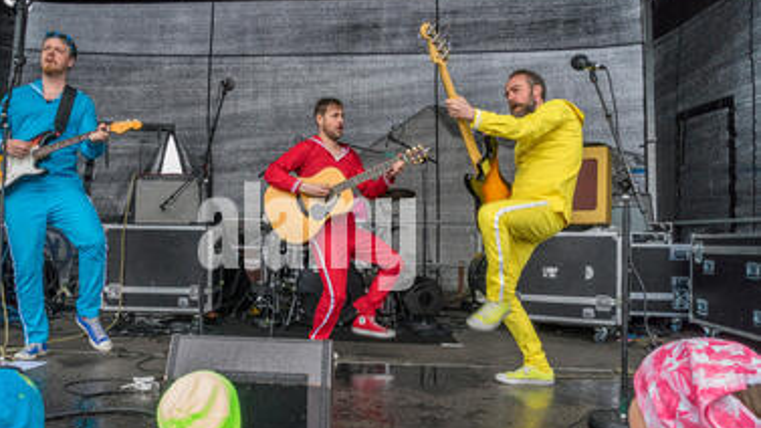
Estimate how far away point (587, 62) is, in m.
3.93
